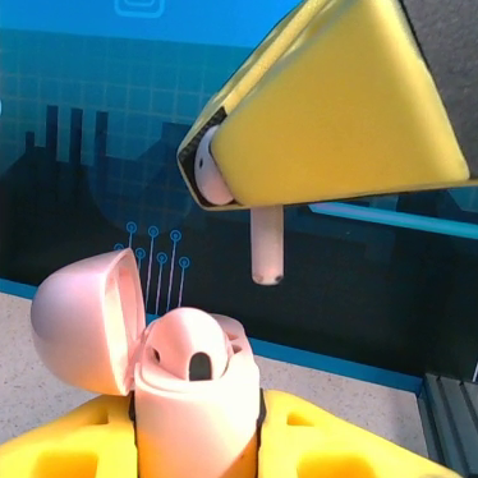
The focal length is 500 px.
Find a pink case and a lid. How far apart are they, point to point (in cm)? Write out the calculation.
Pink case: pixel (196, 428), depth ~ 7.3 cm
Lid: pixel (87, 316), depth ~ 7.6 cm
Offset across the image ~ 2.3 cm
Depth offset = 7.6 - 7.3 = 0.3 cm
Total distance = sqrt(offset across the image**2 + depth offset**2) = sqrt(2.3**2 + 0.3**2) = 2.3 cm
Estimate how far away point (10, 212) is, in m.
0.844
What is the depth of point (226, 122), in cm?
8.9
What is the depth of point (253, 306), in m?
0.745
